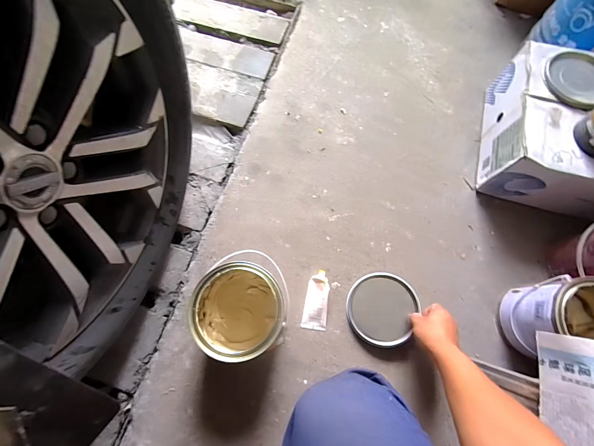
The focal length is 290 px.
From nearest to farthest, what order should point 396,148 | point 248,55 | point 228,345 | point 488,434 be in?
point 488,434 < point 228,345 < point 396,148 < point 248,55

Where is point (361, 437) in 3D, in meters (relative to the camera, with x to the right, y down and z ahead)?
(0.063, 0.209, 0.282)

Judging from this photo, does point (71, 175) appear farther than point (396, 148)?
No

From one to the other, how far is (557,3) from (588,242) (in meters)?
0.65

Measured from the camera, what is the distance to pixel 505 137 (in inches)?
25.82

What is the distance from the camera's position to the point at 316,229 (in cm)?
67.9

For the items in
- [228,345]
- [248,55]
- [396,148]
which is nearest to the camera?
[228,345]

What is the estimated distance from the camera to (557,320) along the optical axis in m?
0.49

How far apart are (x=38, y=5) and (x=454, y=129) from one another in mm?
844

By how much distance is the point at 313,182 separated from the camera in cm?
71.6

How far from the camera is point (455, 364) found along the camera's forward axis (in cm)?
41.5

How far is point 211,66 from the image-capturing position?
2.740 feet

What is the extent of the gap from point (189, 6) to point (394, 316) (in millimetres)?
1069

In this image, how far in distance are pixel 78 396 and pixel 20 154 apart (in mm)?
303

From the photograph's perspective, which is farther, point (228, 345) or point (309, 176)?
point (309, 176)

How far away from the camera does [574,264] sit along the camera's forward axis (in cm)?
59.4

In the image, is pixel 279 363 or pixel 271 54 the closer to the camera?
pixel 279 363

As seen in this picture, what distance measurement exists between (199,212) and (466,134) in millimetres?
733

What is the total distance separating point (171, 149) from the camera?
1.938 ft

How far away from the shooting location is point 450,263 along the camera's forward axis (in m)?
0.67

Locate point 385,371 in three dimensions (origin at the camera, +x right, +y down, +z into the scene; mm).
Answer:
(178, 297, 581)

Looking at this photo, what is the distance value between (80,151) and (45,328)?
0.842 feet

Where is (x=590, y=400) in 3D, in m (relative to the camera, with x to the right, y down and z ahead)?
(0.370, 0.224, 0.365)
